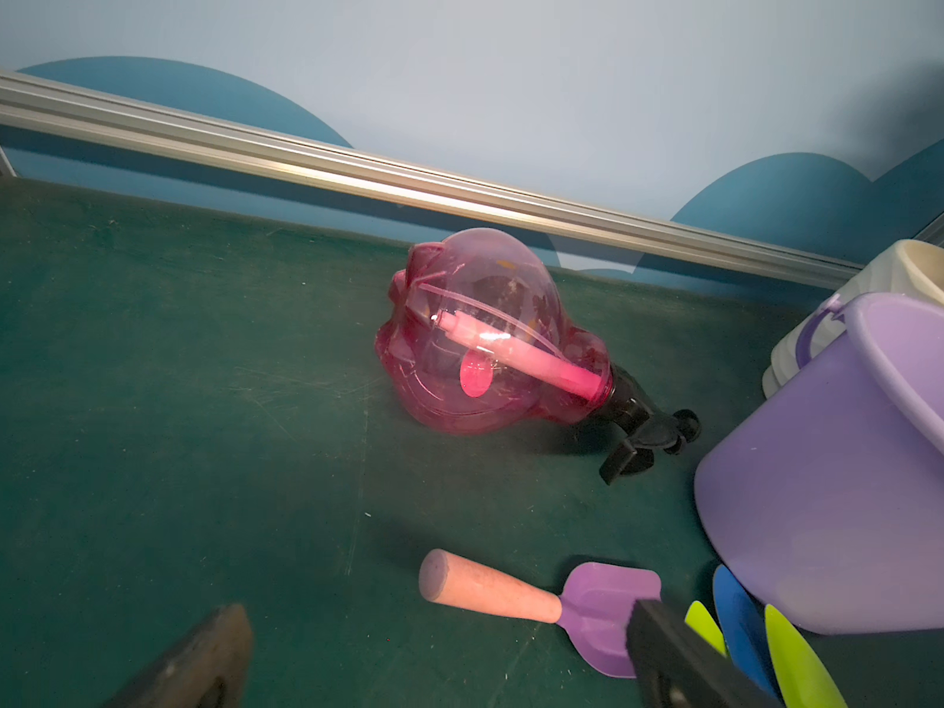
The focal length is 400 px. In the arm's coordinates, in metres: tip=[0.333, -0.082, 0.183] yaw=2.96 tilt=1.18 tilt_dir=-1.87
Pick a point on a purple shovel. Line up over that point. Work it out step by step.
Purple shovel: at (594, 606)
Going straight down, the gripper lands at: (362, 682)
Error right in the image ≈ 0.154 m
Error up in the image ≈ 0.042 m
Image right, in the arm's axes = (cos(yaw), sin(yaw)) = (cos(2.96), sin(2.96)) = (-0.984, 0.181)
Image up, in the arm's axes = (-sin(yaw), cos(yaw)) = (-0.181, -0.984)
Move = error right × image right + error up × image up = 0.154 × (-0.984, 0.181) + 0.042 × (-0.181, -0.984) = (-0.159, -0.013) m
New position = tip + move = (0.333, -0.082) + (-0.159, -0.013) = (0.174, -0.095) m
Distance to move = √((-0.159)² + (-0.013)²) = 0.160 m
Lined up to begin with (within 0.02 m)? 0.160 ≥ 0.02, so no
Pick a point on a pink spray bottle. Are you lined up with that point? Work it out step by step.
Pink spray bottle: at (484, 352)
Going straight down, the gripper lands at: (362, 682)
Error right in the image ≈ 0.047 m
Error up in the image ≈ 0.153 m
Image right, in the arm's axes = (cos(yaw), sin(yaw)) = (cos(2.96), sin(2.96)) = (-0.984, 0.181)
Image up, in the arm's axes = (-sin(yaw), cos(yaw)) = (-0.181, -0.984)
Move = error right × image right + error up × image up = 0.047 × (-0.984, 0.181) + 0.153 × (-0.181, -0.984) = (-0.074, -0.142) m
New position = tip + move = (0.333, -0.082) + (-0.074, -0.142) = (0.259, -0.224) m
Distance to move = √((-0.074)² + (-0.142)²) = 0.160 m
Lined up (within 0.02 m)? 0.160 ≥ 0.02, so no
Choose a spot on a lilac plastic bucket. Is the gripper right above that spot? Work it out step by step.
Lilac plastic bucket: at (854, 492)
Going straight down, the gripper lands at: (362, 682)
Error right in the image ≈ 0.267 m
Error up in the image ≈ 0.081 m
Image right, in the arm's axes = (cos(yaw), sin(yaw)) = (cos(2.96), sin(2.96)) = (-0.984, 0.181)
Image up, in the arm's axes = (-sin(yaw), cos(yaw)) = (-0.181, -0.984)
Move = error right × image right + error up × image up = 0.267 × (-0.984, 0.181) + 0.081 × (-0.181, -0.984) = (-0.277, -0.031) m
New position = tip + move = (0.333, -0.082) + (-0.277, -0.031) = (0.056, -0.113) m
Distance to move = √((-0.277)² + (-0.031)²) = 0.279 m
Lined up (within 0.02 m)? 0.279 ≥ 0.02, so no
